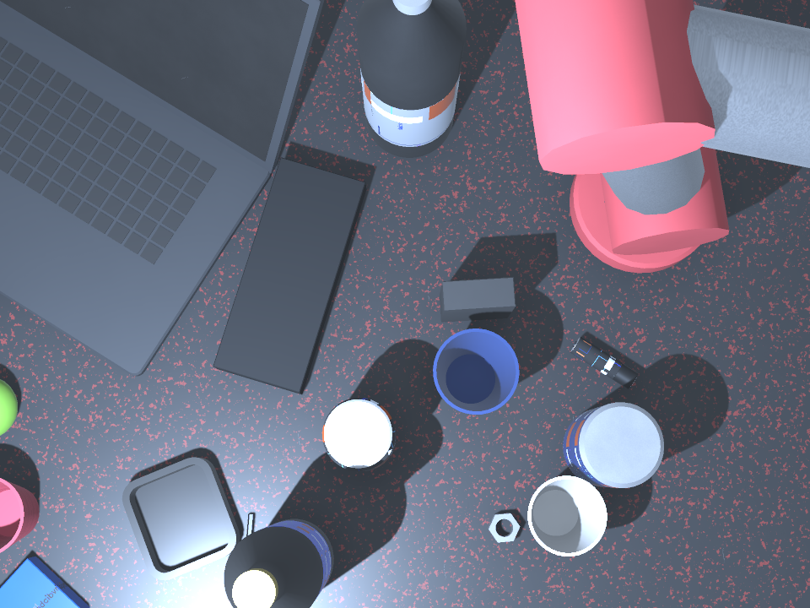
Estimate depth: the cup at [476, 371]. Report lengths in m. 1.128 m.
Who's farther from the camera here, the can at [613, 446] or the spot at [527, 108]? The spot at [527, 108].
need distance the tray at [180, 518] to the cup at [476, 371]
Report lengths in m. 0.313 m.
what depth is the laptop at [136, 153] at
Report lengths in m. 1.149 m.
